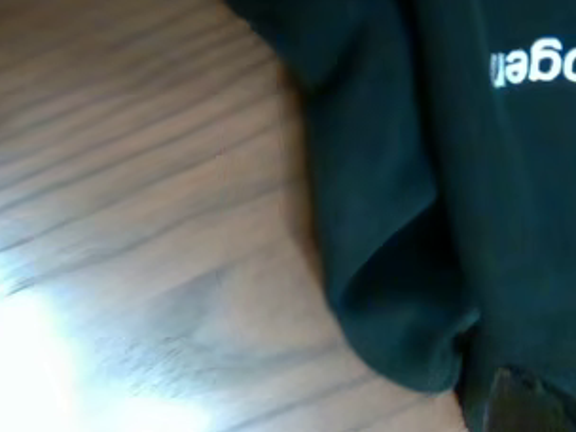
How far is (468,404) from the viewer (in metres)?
0.214

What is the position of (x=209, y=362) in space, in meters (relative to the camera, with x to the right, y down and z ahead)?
(-0.024, 0.044, 0.185)

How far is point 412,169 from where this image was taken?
0.169m

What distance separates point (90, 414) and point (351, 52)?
0.123m

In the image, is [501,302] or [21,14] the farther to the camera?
[501,302]

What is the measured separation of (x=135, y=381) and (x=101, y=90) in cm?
8.4

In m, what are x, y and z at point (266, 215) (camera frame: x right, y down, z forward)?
(-0.007, 0.000, 0.180)

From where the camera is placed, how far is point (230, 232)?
0.176 metres

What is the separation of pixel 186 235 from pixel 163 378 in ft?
0.143

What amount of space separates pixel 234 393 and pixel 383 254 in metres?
0.063

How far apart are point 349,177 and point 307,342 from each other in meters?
0.061

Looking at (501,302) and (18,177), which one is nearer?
(18,177)

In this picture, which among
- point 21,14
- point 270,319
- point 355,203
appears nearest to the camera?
point 21,14

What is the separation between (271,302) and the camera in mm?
188

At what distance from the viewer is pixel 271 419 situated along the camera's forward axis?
20.0 cm

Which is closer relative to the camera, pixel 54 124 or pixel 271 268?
pixel 54 124

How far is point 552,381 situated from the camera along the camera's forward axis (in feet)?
0.637

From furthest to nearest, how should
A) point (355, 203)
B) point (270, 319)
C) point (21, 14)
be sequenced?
point (270, 319)
point (355, 203)
point (21, 14)

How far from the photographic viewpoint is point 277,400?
19.9 centimetres

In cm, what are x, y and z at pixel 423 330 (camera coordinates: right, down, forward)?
(3.7, 3.2, 17.9)

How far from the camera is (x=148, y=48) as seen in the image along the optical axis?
153 millimetres

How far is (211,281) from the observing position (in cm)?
17.8

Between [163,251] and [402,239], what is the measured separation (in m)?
0.067
